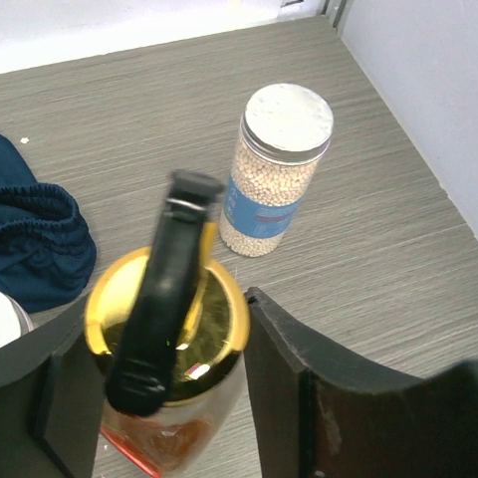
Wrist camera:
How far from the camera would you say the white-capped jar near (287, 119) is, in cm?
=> I'd estimate 27 cm.
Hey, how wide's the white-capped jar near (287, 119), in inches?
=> Probably around 2 in.
